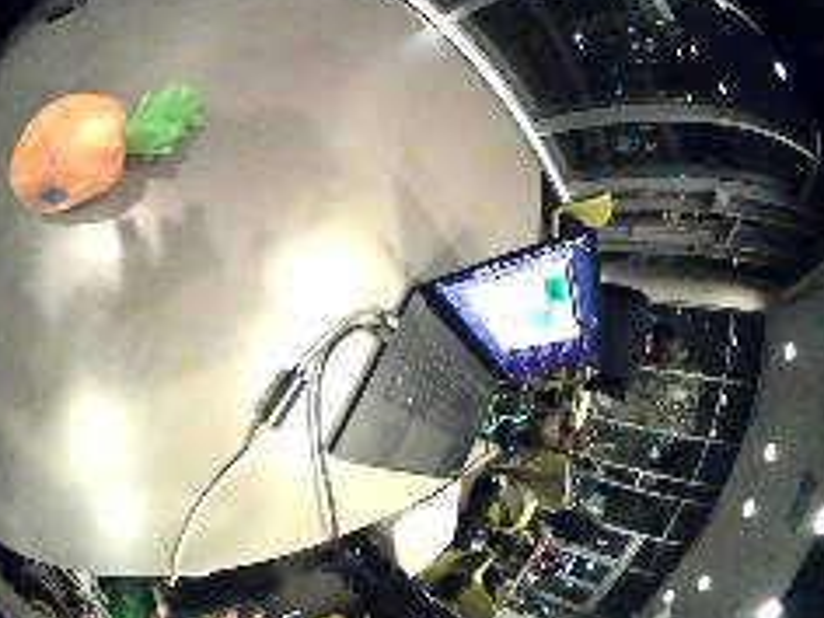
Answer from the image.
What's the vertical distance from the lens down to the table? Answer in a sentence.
It's 0.259 m up.
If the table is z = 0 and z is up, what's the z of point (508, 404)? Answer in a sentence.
It's 0.032 m up.
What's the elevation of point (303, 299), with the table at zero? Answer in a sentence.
Its height is 0.000 m.
